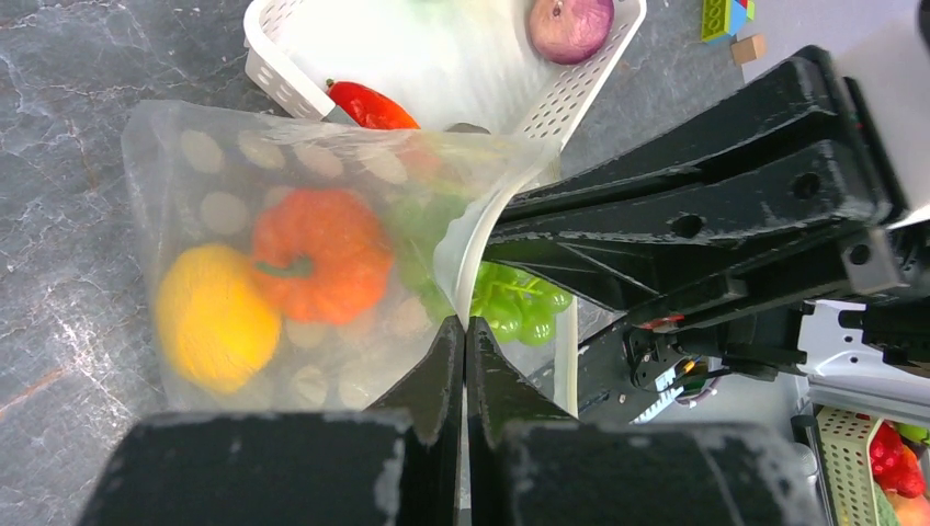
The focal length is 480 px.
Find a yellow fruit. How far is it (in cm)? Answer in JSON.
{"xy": [217, 322], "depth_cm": 25.9}
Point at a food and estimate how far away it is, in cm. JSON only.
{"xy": [569, 22], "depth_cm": 40.9}
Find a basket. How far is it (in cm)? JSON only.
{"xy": [847, 432], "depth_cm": 71.8}
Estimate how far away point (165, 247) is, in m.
0.286
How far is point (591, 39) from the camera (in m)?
0.414
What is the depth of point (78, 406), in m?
0.279
